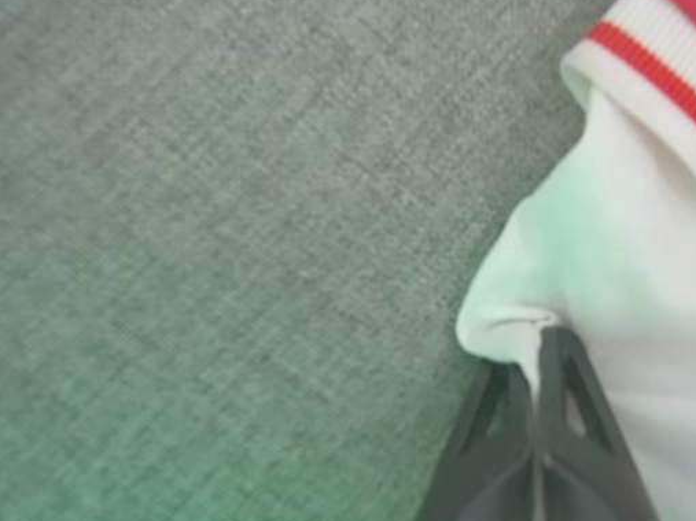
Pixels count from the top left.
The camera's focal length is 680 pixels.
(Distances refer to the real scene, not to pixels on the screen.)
Going straight from the point at (72, 384) to the point at (245, 114) covers 43 mm.
The vector from the point at (644, 299) to the point at (100, 509) has a length of 79 mm.
The range from the camera to the point at (100, 509) is 102 mm.
From the viewpoint of this photo, the point at (245, 114) is 105 mm away.
Measured in 3D, the distance from the point at (321, 177) to the point at (36, 281) is 40 mm.
From where the picture was taken, the point at (644, 299) is about 92 mm away.
The point at (72, 384) has a depth from the camera of 104 mm.
Along the camera's viewing axis, the point at (139, 307) is 104 mm out.
